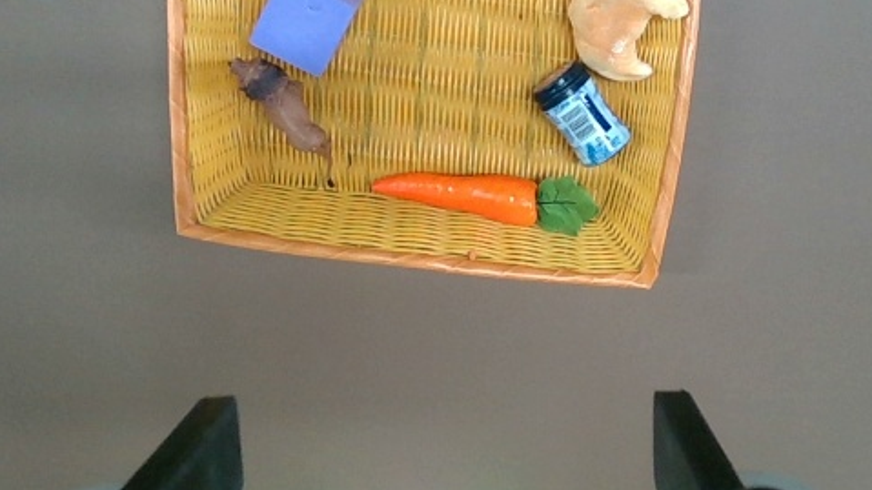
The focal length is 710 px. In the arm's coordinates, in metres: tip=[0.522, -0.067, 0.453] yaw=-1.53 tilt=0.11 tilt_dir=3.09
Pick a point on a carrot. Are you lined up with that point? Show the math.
Carrot: at (510, 199)
Spot straight below the gripper: (482, 97)
Gap right in the picture ≈ 0.023 m
Gap up in the picture ≈ -0.082 m
Picture right, in the arm's axes = (cos(yaw), sin(yaw)) = (cos(-1.53), sin(-1.53)) = (0.041, -0.999)
Picture up, in the arm's axes = (-sin(yaw), cos(yaw)) = (0.999, 0.041)
Move = gap right × picture right + gap up × picture up = 0.023 × (0.041, -0.999) + (-0.082) × (0.999, 0.041) = (-0.081, -0.026) m
Goal = tip + move = (0.522, -0.067) + (-0.081, -0.026) = (0.441, -0.093) m
Length of the move = √((-0.081)² + (-0.026)²) = 0.085 m
Lined up (within 0.02 m)? 0.085 ≥ 0.02, so no
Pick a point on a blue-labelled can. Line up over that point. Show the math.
Blue-labelled can: at (570, 97)
Spot straight below the gripper: (482, 97)
Gap right in the picture ≈ 0.071 m
Gap up in the picture ≈ 0.005 m
Picture right, in the arm's axes = (cos(yaw), sin(yaw)) = (cos(-1.53), sin(-1.53)) = (0.041, -0.999)
Picture up, in the arm's axes = (-sin(yaw), cos(yaw)) = (0.999, 0.041)
Move = gap right × picture right + gap up × picture up = 0.071 × (0.041, -0.999) + 0.005 × (0.999, 0.041) = (0.008, -0.071) m
Goal = tip + move = (0.522, -0.067) + (0.008, -0.071) = (0.530, -0.138) m
Length of the move = √(0.008² + (-0.071)²) = 0.071 m
Lined up already (within 0.02 m)? 0.071 ≥ 0.02, so no
